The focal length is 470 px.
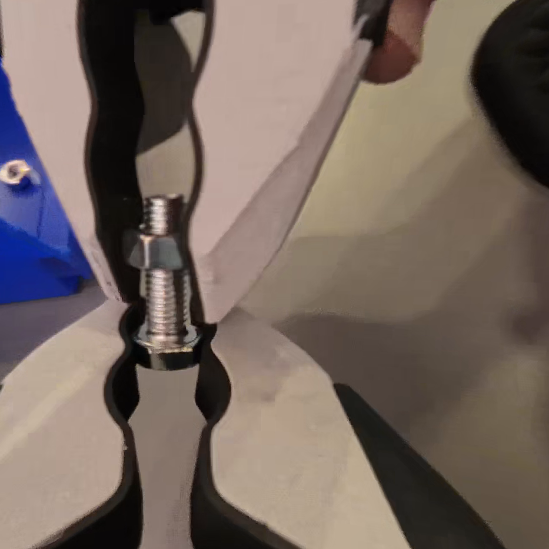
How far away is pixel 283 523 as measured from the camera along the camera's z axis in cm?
6.5

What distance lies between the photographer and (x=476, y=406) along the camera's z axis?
0.695 feet

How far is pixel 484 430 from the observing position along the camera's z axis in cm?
20.7

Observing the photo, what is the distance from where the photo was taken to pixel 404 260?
0.797ft

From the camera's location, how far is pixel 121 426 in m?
0.076

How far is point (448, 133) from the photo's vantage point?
0.274 metres

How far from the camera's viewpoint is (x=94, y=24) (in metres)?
0.088

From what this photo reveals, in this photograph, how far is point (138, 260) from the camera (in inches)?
3.84
